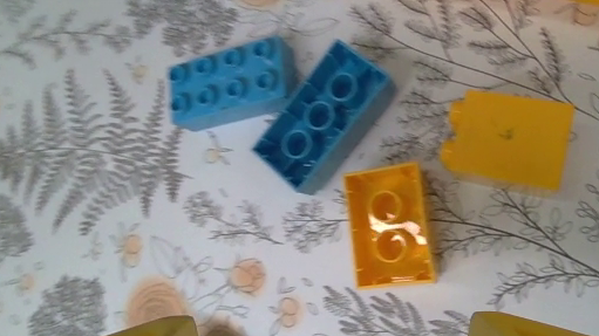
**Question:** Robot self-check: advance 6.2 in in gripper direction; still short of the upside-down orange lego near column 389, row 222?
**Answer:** nope

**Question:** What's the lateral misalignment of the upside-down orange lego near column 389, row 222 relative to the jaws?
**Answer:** right: 1.0 in

